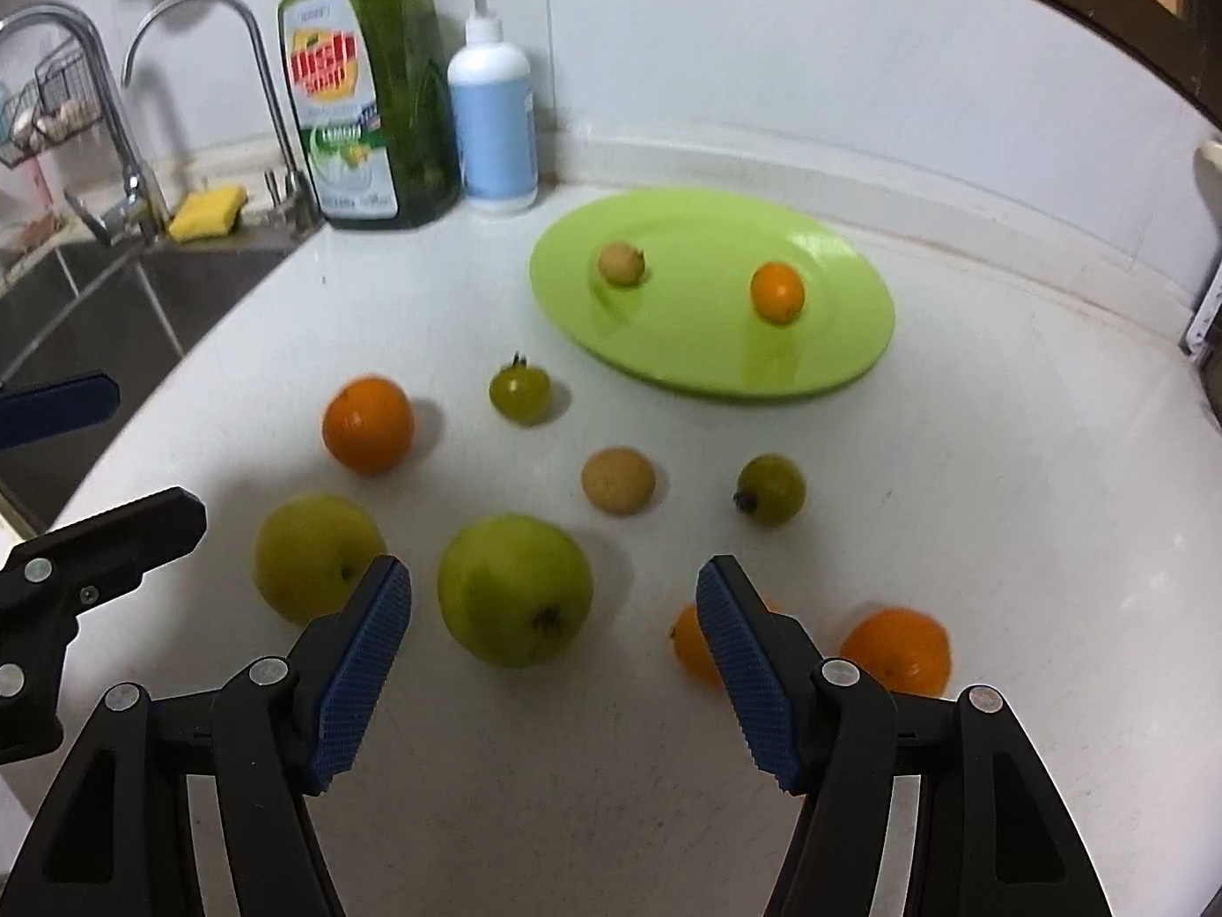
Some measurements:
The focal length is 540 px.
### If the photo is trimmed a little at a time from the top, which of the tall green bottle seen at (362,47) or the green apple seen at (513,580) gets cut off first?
the tall green bottle

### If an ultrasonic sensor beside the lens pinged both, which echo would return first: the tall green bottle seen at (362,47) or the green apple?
the green apple

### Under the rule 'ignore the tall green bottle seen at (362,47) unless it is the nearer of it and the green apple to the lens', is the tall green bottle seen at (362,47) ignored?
yes

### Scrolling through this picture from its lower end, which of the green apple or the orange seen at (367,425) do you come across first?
the green apple

